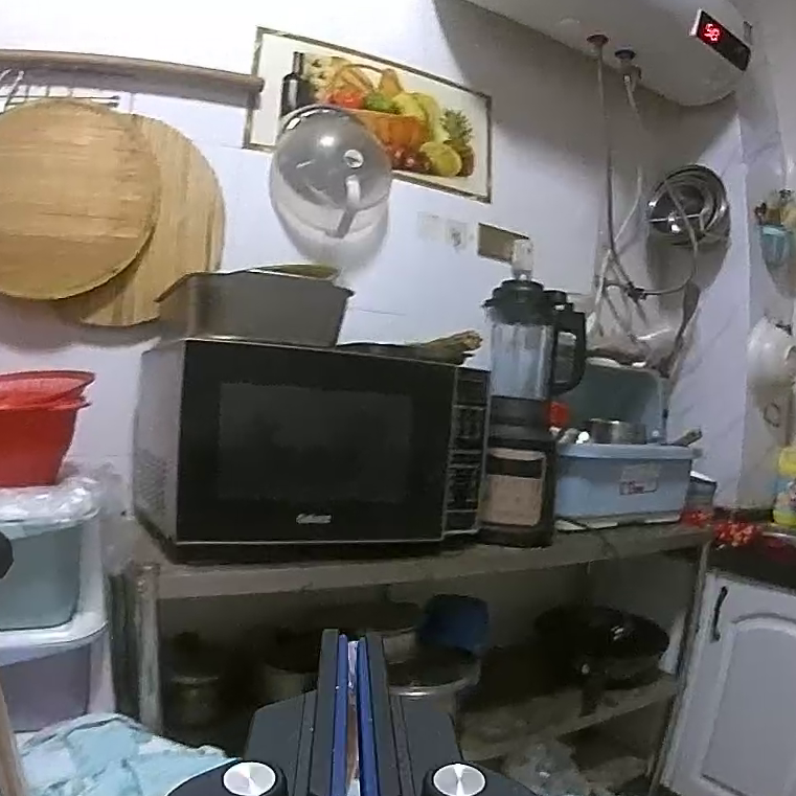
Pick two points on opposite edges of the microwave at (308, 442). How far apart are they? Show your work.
Actual size ≈ 27.3 cm
Edge pixels: (300, 554), (316, 347)
Size in pixels = √((316 - 300)² + (554 - 347)²) = 208 px
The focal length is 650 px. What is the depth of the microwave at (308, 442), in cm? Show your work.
Distance from the camera = focal length × actual size / size in pixels = 650 × 27.3 / 208 = 85.3 cm
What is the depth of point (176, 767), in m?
0.609
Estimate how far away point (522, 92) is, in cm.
133.0
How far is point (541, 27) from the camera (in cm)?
119.9
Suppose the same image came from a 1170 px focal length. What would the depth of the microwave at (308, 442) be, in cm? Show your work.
Distance from the camera = focal length × actual size / size in pixels = 1170 × 27.3 / 208 = 153.6 cm
